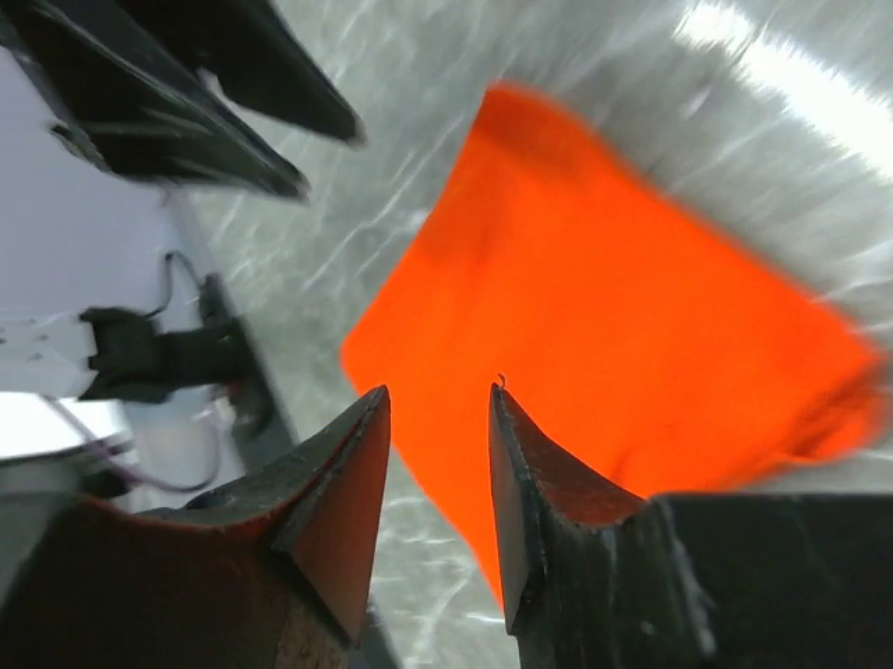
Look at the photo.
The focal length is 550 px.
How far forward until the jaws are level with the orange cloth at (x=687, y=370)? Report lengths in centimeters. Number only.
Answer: 5.0
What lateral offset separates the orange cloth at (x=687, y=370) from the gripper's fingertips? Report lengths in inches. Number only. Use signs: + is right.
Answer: 3.9
